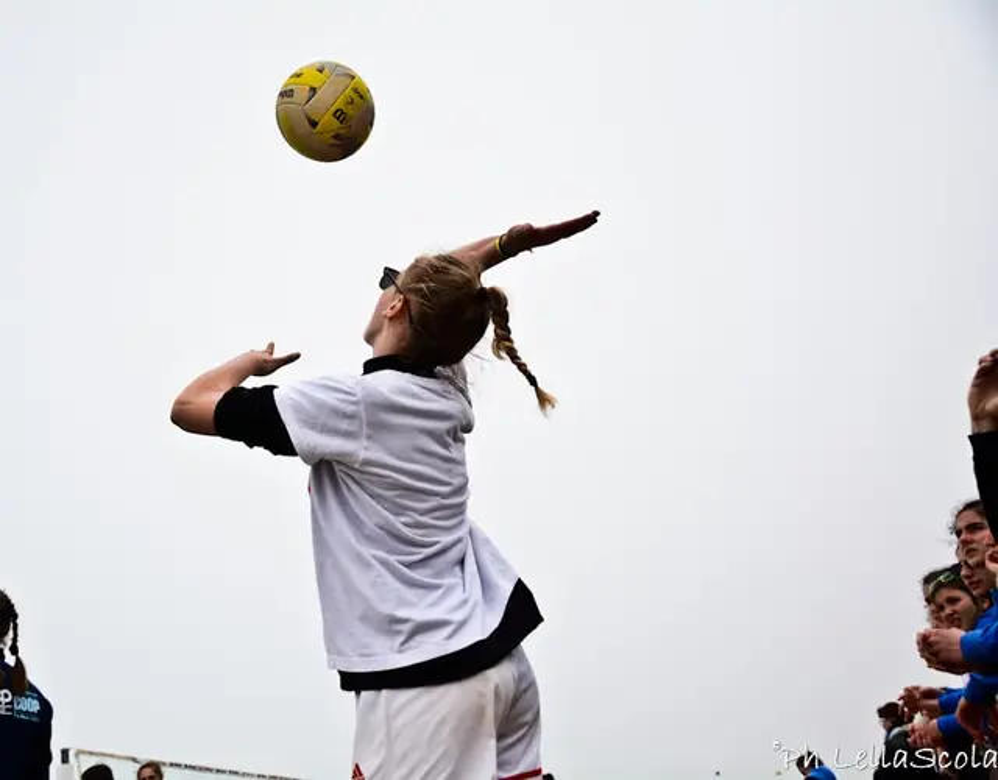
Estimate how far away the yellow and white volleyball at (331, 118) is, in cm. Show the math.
Endpoints: (325, 60), (325, 163)
Actual span ≈ 30.3 cm
Span in the image = 163 - 60 = 103 px
Focal length ≈ 1330 px
Depth = focal length · actual span / span in the image = 1330 · 30.3 / 103 = 391.3 cm
